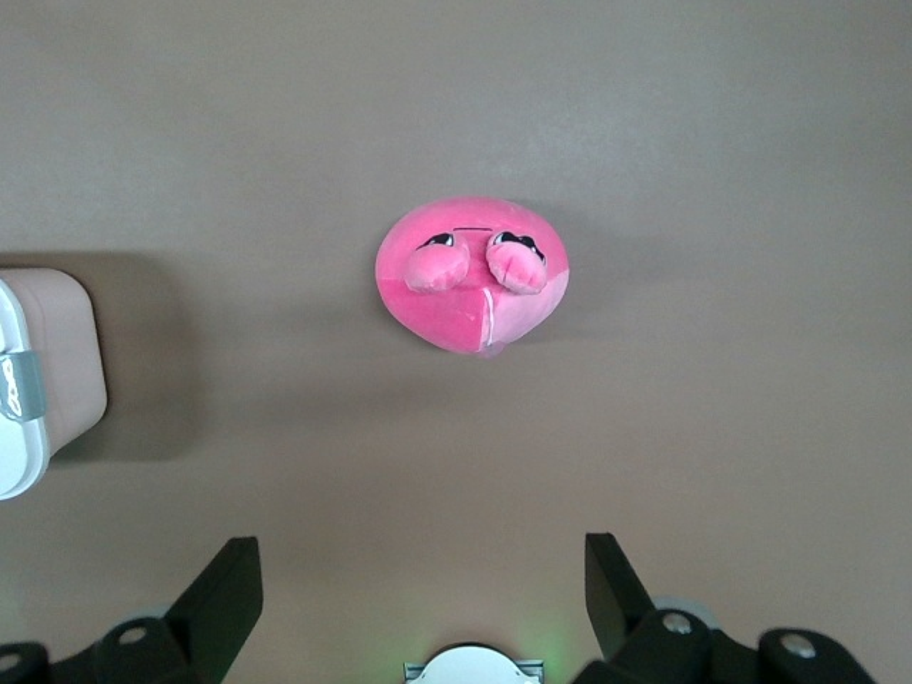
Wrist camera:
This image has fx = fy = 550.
Prompt: left/right + up/down from the gripper axis to the toy seen at (473, 270)
Response: 26 millimeters right; 86 millimeters up.

